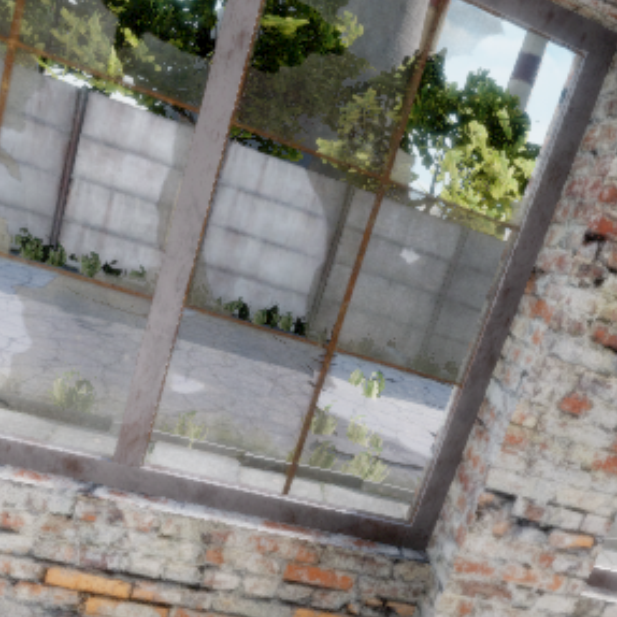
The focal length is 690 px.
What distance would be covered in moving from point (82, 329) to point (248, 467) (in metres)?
4.95

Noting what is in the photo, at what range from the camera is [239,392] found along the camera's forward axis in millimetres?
11000

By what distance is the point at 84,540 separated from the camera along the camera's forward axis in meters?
2.65

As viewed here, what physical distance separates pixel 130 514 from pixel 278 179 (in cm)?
1480

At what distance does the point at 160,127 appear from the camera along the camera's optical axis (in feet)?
54.6

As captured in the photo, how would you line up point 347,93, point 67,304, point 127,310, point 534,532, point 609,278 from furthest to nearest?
1. point 347,93
2. point 127,310
3. point 67,304
4. point 534,532
5. point 609,278

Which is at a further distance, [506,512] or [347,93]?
[347,93]

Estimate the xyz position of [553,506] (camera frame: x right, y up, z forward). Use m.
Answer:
(0.98, -0.79, 2.55)

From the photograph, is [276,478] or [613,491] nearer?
[613,491]

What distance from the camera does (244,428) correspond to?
941 centimetres

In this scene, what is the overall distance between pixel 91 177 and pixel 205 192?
14981 mm

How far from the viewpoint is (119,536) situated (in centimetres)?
266

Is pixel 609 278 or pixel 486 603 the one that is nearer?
pixel 609 278

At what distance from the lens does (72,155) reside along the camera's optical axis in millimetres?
16487

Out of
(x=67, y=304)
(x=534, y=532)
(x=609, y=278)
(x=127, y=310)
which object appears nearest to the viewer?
(x=609, y=278)

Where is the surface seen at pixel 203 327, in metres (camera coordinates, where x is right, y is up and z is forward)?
(-2.06, -0.51, 14.66)

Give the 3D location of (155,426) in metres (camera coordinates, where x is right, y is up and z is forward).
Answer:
(-1.81, -1.50, 8.62)

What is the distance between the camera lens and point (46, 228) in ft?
55.2

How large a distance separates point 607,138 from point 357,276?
15049mm

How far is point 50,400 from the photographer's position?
851cm

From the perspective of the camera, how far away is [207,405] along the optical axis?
32.7 ft

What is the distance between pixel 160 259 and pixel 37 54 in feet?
24.1

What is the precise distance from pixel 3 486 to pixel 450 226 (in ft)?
51.7
